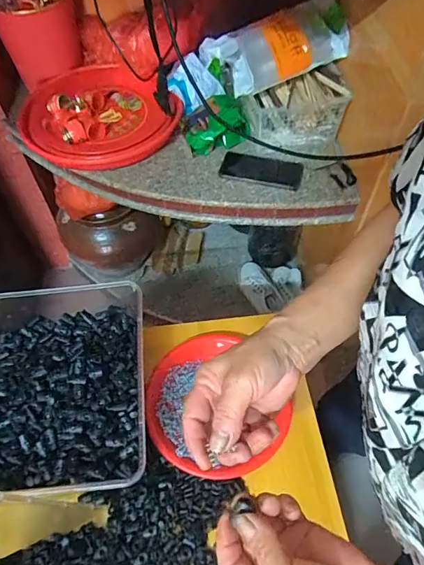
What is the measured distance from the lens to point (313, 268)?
1.360 meters

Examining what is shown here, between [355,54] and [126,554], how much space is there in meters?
0.990

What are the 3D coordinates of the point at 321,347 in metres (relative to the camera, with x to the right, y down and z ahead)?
(0.095, 0.056, 0.369)

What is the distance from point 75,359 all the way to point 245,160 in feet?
1.926

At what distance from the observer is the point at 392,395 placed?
254 mm

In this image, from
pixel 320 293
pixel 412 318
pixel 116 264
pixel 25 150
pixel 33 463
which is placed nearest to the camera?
pixel 412 318

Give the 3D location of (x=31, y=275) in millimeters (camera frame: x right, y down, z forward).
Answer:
(-674, -27, 1570)

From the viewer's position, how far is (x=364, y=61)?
88.6cm

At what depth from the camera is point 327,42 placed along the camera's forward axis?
912 millimetres

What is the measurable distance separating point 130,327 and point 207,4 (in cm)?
85.8

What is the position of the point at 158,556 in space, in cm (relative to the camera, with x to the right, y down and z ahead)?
(-7.4, 37.9, 57.7)

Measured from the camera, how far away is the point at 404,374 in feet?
0.785

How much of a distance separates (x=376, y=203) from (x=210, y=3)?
0.700 meters

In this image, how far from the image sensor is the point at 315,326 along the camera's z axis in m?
0.366

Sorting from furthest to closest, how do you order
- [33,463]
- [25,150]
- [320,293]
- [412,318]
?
[25,150], [33,463], [320,293], [412,318]

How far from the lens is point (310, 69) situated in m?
0.945

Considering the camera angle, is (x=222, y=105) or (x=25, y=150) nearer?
(x=222, y=105)

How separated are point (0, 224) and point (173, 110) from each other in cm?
75.5

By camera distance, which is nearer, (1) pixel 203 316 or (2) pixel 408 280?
(2) pixel 408 280

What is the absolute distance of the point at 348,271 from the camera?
0.379 m

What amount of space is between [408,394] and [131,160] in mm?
812

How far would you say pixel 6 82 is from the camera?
1.041m

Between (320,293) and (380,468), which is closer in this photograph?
(380,468)
